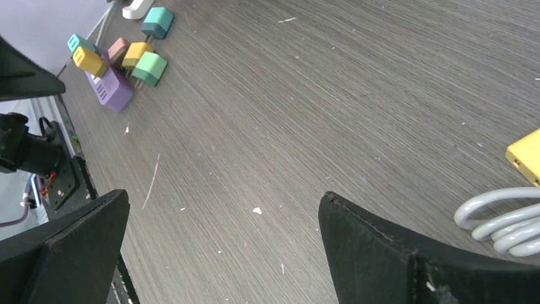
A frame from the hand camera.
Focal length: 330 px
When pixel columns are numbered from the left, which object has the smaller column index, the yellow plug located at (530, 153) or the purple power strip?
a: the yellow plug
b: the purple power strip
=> b
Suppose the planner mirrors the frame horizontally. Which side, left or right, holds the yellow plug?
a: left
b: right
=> a
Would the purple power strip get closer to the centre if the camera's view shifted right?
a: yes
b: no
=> b
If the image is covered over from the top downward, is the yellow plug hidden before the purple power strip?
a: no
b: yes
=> a
